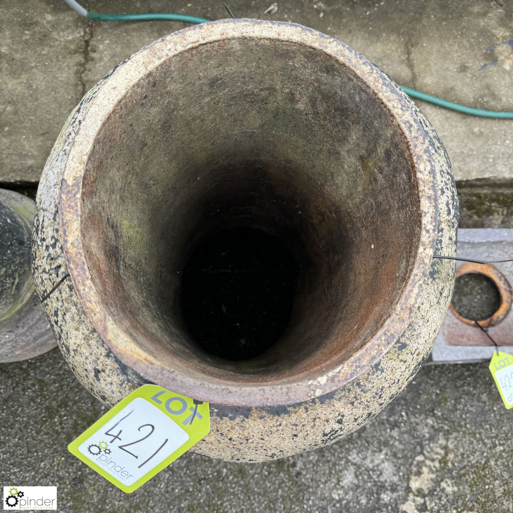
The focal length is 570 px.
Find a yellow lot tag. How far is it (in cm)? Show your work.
Position in the image: (141, 436)
Edge pixels: (85, 462), (208, 404)
Span in pixels = √((208 - 85)² + (462 - 404)²) = 136 px
Actual span ≈ 10.8 cm
Distance from the camera = focal length · actual span / span in pixels = 570 · 10.8 / 136 = 45.3 cm
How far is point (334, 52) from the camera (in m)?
0.462
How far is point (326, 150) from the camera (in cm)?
57.2
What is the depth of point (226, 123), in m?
0.583
